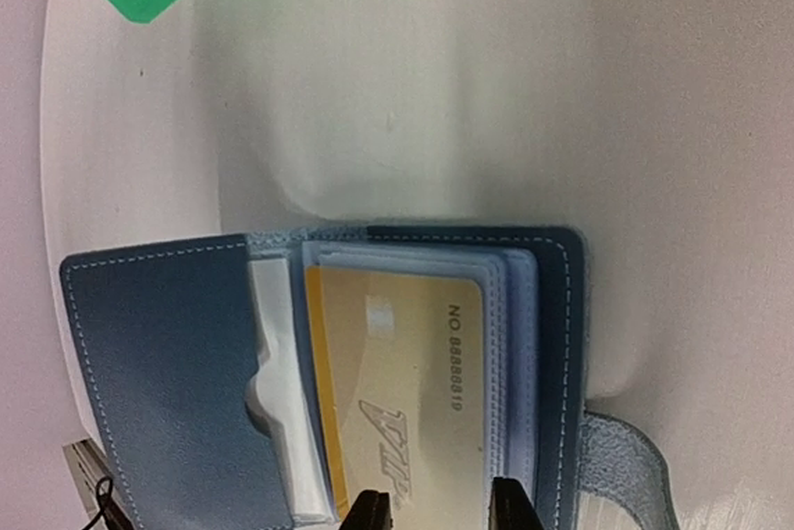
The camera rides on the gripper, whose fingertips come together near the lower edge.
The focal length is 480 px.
> Work out how far left or right the tan-gold credit card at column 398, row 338 is from the claw. Answer in meters.
It's 0.006 m left.
> Determine the axial distance between the fingertips and the tan-gold credit card. Answer in meters.
0.031 m or so.
> Quick one: in the hand's frame, is the tan-gold credit card up or down from the tool line, and how far? Answer in meters.
Just 0.024 m up.
